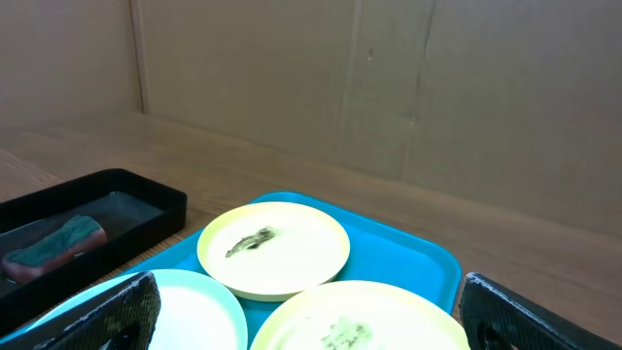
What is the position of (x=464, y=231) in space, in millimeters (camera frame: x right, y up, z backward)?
(237, -88, -476)

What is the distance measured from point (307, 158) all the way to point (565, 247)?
48.2 centimetres

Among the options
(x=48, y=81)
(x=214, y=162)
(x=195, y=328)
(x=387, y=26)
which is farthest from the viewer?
(x=48, y=81)

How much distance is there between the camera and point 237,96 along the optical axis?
31.14 inches

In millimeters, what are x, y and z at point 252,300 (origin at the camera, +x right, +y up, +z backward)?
(-58, -132, -326)

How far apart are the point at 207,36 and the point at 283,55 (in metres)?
0.234

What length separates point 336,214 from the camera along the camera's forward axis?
48.2cm

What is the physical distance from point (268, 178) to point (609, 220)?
55.7cm

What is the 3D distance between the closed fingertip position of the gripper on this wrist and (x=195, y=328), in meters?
0.246

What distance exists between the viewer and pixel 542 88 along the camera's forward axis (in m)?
0.472

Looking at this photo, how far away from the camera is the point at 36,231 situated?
410mm

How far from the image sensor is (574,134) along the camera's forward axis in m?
0.469

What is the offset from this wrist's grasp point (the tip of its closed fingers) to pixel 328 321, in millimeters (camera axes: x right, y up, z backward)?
(19, -105, -204)

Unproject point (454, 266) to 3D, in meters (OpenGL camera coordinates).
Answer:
(0.174, -0.111, -0.374)

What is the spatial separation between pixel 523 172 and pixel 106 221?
0.648 meters

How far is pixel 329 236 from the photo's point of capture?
0.432 metres

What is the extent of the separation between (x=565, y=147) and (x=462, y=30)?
0.241 meters

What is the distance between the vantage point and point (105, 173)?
49.5cm

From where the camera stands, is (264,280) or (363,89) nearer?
(264,280)

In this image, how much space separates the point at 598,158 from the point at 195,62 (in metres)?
0.861

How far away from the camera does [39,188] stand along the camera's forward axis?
52.1 centimetres

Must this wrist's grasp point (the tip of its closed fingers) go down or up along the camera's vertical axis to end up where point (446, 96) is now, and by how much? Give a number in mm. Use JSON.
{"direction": "up", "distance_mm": 169}

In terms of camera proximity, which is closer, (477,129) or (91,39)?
(477,129)

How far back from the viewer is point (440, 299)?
1.105 feet

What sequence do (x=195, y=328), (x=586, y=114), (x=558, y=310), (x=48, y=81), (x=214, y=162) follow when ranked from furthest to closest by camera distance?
(x=48, y=81) > (x=214, y=162) > (x=586, y=114) > (x=558, y=310) > (x=195, y=328)

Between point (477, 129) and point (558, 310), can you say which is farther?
point (477, 129)

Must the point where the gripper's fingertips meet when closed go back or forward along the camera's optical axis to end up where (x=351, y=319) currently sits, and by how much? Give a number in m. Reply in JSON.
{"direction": "forward", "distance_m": 0.208}
